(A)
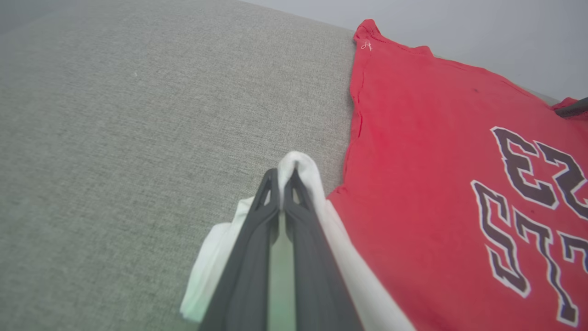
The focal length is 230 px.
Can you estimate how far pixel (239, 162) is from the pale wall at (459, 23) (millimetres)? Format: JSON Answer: {"estimate_mm": 546}
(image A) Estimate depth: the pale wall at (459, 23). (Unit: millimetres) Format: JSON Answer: {"estimate_mm": 434}
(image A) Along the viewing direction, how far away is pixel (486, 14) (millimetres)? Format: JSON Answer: {"estimate_mm": 412}
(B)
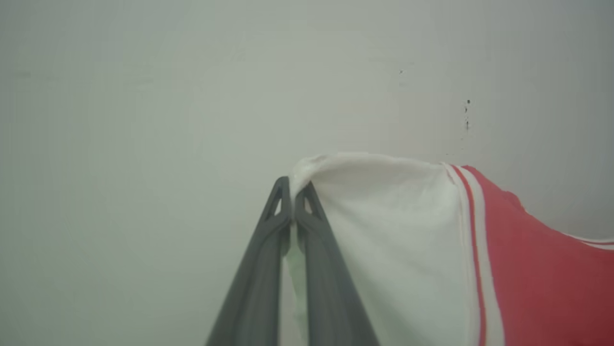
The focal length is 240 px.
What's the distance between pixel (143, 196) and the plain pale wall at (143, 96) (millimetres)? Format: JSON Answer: {"estimate_mm": 150}
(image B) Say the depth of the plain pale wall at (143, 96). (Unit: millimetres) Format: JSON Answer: {"estimate_mm": 337}
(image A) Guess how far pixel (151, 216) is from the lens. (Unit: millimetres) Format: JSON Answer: {"estimate_mm": 115}
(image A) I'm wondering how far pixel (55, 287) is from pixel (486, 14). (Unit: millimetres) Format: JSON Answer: {"estimate_mm": 669}
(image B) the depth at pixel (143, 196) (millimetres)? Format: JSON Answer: {"estimate_mm": 297}
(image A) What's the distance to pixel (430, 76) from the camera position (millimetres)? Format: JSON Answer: {"estimate_mm": 254}
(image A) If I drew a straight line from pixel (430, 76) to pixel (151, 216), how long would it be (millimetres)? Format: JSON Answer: {"estimate_mm": 297}
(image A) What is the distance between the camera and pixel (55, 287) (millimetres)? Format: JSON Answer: {"estimate_mm": 93}
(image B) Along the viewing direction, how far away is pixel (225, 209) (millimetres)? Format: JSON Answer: {"estimate_mm": 299}
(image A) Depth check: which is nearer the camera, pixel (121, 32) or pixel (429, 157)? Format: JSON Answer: {"estimate": "pixel (429, 157)"}
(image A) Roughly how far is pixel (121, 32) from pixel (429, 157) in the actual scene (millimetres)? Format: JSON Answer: {"estimate_mm": 301}
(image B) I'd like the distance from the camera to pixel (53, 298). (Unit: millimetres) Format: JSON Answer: {"estimate_mm": 305}
